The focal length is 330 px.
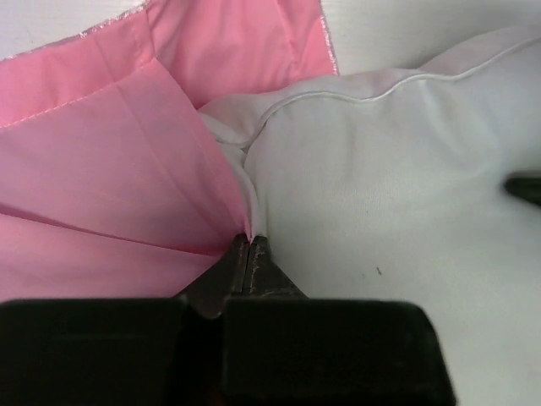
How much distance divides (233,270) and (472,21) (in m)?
0.279

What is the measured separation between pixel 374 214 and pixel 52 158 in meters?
0.174

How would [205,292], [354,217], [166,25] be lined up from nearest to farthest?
[205,292] < [354,217] < [166,25]

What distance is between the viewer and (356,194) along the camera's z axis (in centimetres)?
16.0

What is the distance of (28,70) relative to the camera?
0.680 ft

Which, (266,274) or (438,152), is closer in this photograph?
(266,274)

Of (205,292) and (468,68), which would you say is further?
(468,68)

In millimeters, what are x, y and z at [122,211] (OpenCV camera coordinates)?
(-74, 3, 174)

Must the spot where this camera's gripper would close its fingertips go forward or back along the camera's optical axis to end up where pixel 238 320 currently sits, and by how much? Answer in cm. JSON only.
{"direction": "back", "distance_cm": 11.5}

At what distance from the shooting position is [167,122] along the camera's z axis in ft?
0.610

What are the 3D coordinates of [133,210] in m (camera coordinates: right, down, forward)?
(-0.069, 0.002, 0.174)

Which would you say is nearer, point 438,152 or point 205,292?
point 205,292

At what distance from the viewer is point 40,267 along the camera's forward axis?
0.167 metres

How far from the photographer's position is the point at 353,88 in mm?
176

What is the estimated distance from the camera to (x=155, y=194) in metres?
0.175

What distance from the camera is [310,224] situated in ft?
0.525

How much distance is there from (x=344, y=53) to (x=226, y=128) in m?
0.130

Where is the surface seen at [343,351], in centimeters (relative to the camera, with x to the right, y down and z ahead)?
(0.7, 1.4, 3.1)

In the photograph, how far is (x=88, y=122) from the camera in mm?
189

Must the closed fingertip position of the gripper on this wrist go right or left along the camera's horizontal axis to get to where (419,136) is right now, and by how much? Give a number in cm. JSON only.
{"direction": "right", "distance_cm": 8.4}

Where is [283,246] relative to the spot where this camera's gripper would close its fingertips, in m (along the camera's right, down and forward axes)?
(0.015, 0.003, 0.011)

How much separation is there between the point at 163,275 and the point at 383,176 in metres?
0.118

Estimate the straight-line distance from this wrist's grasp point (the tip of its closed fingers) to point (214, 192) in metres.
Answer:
0.038

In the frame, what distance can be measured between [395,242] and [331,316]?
138mm

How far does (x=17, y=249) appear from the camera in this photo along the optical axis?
0.169 metres

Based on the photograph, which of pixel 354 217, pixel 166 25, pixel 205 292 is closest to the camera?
pixel 205 292

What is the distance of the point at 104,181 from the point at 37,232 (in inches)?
1.68
